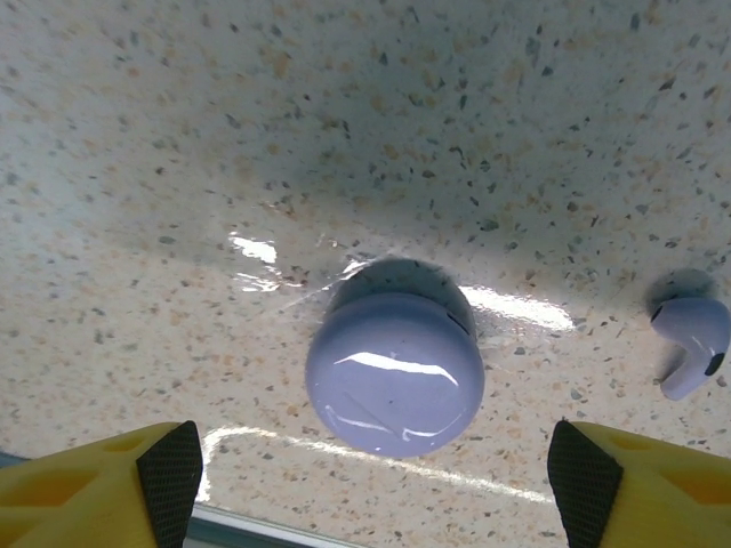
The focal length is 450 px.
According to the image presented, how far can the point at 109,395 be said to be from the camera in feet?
0.515

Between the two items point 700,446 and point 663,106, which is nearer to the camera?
point 663,106

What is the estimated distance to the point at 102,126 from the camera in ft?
0.385

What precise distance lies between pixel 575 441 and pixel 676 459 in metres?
0.016

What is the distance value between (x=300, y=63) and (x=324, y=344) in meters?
0.070

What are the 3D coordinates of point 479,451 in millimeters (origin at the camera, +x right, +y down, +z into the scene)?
(37, 57, 146)

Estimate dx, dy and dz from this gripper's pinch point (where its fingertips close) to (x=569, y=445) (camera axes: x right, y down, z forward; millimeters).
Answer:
(37, -3, -9)

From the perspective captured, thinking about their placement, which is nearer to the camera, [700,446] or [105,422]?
[700,446]

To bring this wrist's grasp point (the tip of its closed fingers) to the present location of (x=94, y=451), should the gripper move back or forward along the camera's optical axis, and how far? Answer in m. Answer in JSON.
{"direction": "back", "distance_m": 0.017}

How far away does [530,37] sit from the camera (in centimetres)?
9.7

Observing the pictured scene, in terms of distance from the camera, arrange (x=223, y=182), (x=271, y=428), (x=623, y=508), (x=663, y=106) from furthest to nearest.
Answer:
(x=271, y=428) > (x=223, y=182) > (x=663, y=106) > (x=623, y=508)

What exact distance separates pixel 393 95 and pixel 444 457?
11.4 centimetres

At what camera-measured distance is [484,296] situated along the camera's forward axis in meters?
0.124

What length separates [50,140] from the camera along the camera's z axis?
0.121m

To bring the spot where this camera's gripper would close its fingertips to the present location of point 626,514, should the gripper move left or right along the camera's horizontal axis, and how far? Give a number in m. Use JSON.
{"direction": "right", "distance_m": 0.037}

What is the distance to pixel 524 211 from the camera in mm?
113

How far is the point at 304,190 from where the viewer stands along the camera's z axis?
0.118 meters

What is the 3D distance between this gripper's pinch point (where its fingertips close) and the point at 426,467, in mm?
69

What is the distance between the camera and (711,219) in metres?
0.108

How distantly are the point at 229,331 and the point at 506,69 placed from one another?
4.15 inches

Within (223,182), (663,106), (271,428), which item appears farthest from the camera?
(271,428)

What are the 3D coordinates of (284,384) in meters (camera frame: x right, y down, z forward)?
(-0.027, 0.034, 0.145)

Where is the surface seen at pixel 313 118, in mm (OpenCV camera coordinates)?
(-13, -40, 110)

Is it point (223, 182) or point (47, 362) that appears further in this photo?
point (47, 362)

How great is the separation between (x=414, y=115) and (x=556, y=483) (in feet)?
0.284

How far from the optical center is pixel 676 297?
11.7cm

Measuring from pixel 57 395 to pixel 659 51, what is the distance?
8.18 inches
